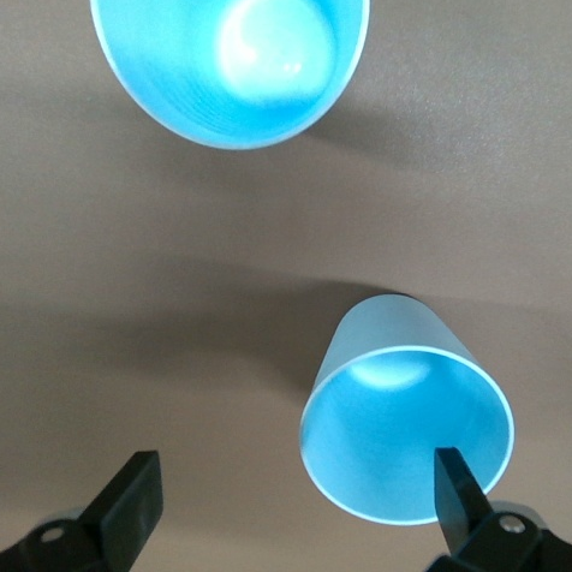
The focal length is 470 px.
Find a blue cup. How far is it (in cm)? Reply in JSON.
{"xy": [403, 392], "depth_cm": 24.7}
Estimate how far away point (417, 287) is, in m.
0.236
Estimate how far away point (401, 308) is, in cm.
21.2
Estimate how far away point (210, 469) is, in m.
0.278
